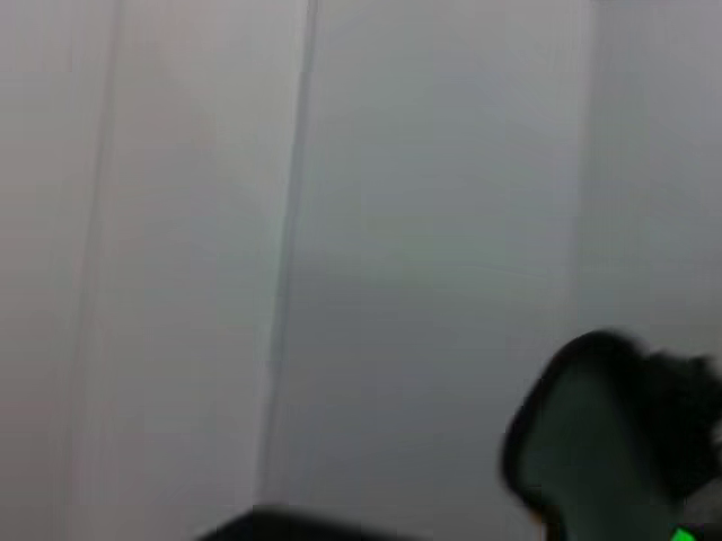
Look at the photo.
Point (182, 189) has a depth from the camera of 29 inches.
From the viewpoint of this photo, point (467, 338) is 37 inches away.
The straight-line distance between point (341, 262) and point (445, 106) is 10 inches.
